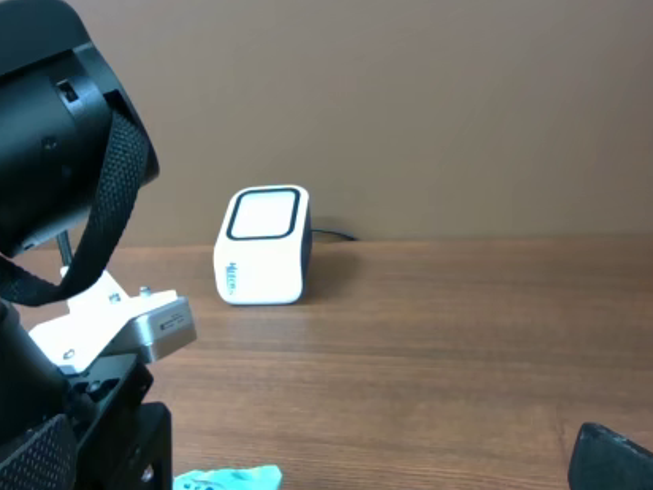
[INFO] point (355, 241) depth estimate: 25.4 in.
[INFO] d(point (241, 451), point (498, 417)): 6.9 in.
[INFO] point (241, 451) depth estimate: 13.5 in.
